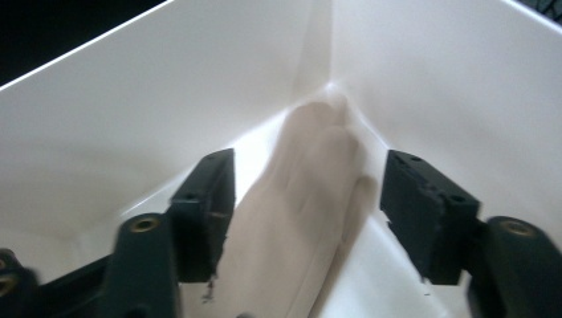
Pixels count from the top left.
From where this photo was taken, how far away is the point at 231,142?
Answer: 26.1 cm.
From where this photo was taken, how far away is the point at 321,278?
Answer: 20.4 cm.
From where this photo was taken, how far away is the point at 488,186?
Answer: 16.9 cm.
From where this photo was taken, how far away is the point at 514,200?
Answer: 15.7 cm.
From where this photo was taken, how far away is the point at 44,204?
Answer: 19.8 cm.
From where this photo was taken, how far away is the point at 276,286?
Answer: 20.6 cm.
